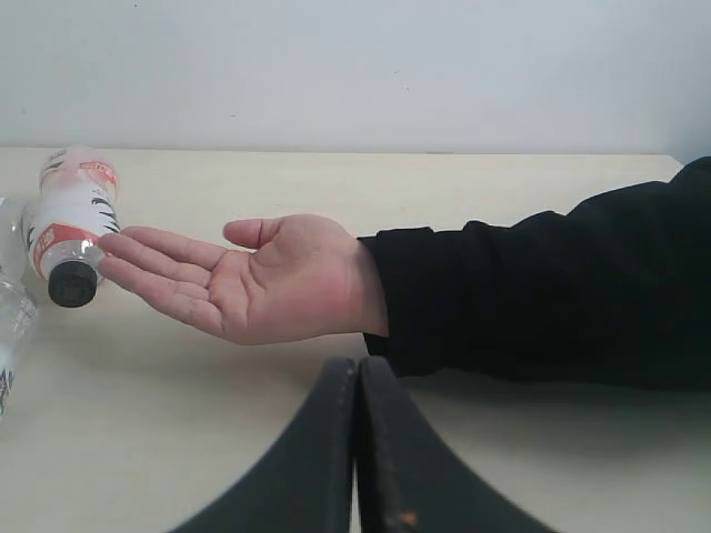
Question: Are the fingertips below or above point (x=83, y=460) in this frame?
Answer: above

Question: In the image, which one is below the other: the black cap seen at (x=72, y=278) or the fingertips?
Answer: the fingertips

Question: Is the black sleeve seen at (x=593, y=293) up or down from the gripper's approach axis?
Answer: down

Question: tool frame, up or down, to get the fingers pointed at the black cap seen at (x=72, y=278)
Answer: down

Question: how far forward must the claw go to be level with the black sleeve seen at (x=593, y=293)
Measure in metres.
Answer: 0.155

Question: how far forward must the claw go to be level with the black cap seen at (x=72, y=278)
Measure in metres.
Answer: 0.251

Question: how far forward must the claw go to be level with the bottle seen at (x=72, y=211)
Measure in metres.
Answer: 0.303

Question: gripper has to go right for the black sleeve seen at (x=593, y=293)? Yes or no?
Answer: yes

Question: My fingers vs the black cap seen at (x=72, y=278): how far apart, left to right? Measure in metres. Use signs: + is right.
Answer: -0.193

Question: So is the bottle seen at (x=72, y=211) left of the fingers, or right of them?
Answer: left

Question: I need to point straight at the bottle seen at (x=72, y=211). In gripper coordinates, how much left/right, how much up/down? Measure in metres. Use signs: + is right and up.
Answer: (-0.211, -0.049)

